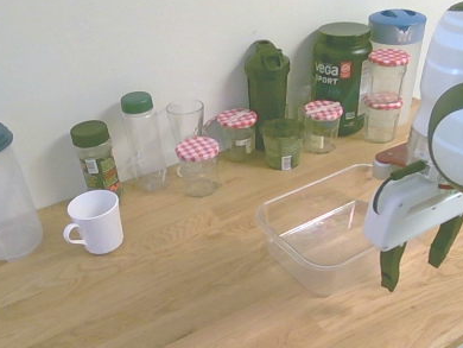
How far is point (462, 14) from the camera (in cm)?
42.7
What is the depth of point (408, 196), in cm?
50.4
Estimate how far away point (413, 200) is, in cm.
51.2
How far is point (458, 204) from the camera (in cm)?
56.9
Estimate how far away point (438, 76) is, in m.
0.459
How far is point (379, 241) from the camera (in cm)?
52.7
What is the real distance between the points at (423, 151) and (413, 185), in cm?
3.8
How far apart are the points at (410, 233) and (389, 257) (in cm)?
5.2
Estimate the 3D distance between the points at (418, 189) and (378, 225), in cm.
5.7
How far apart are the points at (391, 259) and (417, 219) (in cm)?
7.2
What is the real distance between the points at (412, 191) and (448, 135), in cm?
13.5
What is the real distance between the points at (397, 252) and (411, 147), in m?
0.128
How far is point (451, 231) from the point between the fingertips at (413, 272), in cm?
7.5
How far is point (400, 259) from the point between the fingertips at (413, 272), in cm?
7.6
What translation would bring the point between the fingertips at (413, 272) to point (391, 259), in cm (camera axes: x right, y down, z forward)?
-5.0, -2.3, -5.4
